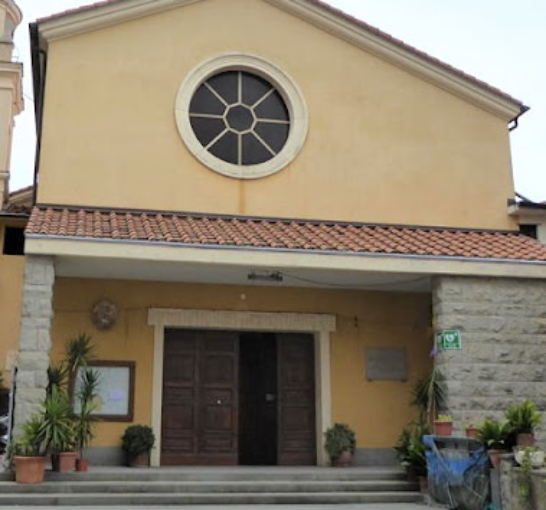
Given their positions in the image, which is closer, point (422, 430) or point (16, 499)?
point (16, 499)

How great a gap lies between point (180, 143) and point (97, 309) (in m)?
3.15

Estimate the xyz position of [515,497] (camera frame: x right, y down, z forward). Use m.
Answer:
(2.89, 2.90, 10.41)

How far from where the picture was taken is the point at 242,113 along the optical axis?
14.8 metres

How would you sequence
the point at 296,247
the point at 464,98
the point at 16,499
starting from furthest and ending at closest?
the point at 464,98 → the point at 296,247 → the point at 16,499

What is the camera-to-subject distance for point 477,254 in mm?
13327

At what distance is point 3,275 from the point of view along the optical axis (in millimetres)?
23636

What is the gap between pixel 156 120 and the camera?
556 inches

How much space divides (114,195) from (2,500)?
17.2ft

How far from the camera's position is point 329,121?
15002 mm

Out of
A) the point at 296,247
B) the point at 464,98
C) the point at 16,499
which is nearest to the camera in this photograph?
the point at 16,499

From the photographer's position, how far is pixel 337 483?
40.6ft

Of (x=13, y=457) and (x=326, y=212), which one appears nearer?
(x=13, y=457)

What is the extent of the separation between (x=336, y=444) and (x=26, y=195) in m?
15.5

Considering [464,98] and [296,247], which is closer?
[296,247]

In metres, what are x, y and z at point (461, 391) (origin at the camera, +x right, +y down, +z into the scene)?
(2.77, 2.00, 12.64)

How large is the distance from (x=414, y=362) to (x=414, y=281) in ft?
5.62

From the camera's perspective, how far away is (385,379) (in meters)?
14.9

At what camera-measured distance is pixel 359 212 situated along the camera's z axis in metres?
14.8

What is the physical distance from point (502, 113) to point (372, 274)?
15.7 feet

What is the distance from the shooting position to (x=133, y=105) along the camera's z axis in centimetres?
1405

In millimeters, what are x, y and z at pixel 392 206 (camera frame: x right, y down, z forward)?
(2130, -872, 14989)

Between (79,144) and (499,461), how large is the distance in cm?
801
